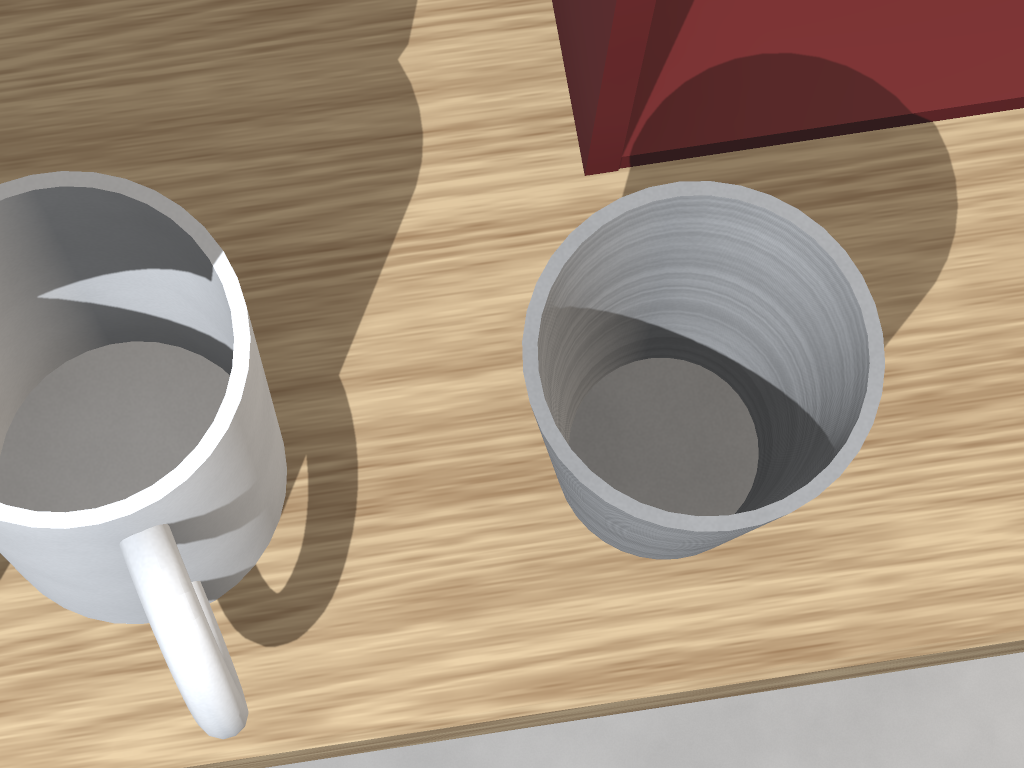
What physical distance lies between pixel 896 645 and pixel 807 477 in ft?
0.270

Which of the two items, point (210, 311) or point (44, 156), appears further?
point (44, 156)

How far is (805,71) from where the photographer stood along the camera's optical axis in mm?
556

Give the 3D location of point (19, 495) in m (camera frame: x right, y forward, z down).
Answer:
(-0.110, 0.529, 0.025)

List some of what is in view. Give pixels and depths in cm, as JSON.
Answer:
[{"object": "mug", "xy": [128, 415], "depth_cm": 53.4}]

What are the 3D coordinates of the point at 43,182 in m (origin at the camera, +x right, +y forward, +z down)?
(-0.087, 0.436, -0.037)

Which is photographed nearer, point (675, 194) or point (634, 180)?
point (675, 194)

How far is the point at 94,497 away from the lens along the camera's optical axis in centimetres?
52.9

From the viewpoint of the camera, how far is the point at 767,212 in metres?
0.465

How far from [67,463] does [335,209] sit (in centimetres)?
8.6

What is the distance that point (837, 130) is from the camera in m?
0.557

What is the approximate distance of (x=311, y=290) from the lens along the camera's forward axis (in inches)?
21.54

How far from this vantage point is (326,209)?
55.2cm

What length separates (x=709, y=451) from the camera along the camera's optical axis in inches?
21.11

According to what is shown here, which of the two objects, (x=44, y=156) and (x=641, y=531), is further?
(x=44, y=156)

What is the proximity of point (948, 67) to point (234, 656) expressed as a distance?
0.709ft

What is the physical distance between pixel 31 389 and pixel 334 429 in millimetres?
69

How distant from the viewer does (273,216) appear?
0.551m
